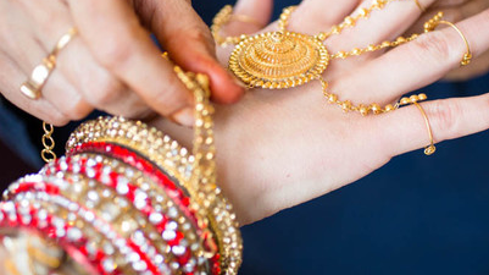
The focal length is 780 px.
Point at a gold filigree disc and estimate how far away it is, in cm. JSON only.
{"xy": [278, 60], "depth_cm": 34.9}
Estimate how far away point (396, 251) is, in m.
0.47
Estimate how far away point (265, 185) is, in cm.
32.8
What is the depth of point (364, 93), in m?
0.35
